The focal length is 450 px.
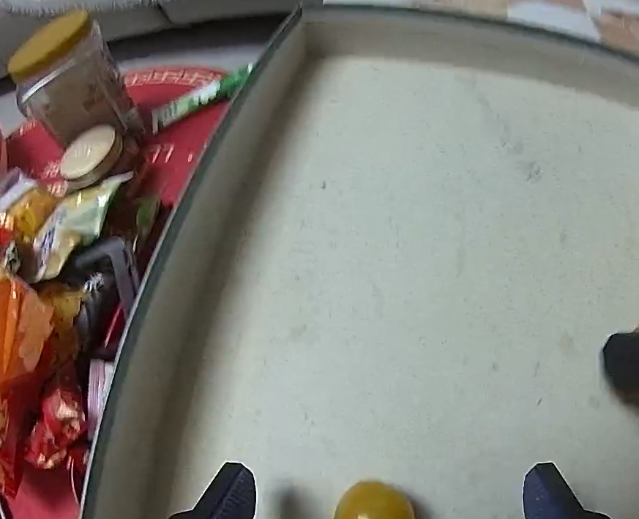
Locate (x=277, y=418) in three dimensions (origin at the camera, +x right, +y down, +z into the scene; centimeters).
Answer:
(-1.5, 5.1, 13.9)

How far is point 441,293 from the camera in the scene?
0.153 meters

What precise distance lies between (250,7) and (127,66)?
1.665ft

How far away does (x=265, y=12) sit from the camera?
1113 mm

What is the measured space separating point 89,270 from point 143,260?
0.157 ft

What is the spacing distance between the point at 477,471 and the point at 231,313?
0.100 metres

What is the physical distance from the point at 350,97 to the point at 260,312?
120 mm

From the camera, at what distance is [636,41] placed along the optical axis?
0.247 meters

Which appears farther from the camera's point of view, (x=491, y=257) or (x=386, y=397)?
(x=491, y=257)

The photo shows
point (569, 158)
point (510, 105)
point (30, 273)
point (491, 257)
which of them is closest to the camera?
point (491, 257)

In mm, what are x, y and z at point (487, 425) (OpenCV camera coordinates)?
(52, 51, 127)

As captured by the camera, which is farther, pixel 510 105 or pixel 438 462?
pixel 510 105

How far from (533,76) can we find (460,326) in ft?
0.529

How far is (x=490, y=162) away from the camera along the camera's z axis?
18.3cm

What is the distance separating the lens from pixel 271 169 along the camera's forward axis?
0.196 metres

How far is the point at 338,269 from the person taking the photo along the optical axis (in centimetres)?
16.4

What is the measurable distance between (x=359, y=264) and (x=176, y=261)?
0.066 meters

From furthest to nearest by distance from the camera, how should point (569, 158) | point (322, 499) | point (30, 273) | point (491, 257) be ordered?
point (30, 273) → point (569, 158) → point (491, 257) → point (322, 499)

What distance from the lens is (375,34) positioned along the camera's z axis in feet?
0.740

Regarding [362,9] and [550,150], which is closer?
[550,150]

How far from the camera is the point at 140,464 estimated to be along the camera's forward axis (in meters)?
0.129

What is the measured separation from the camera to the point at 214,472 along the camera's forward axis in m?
0.133

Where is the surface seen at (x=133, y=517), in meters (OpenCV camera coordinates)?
(-0.065, 0.080, 0.122)
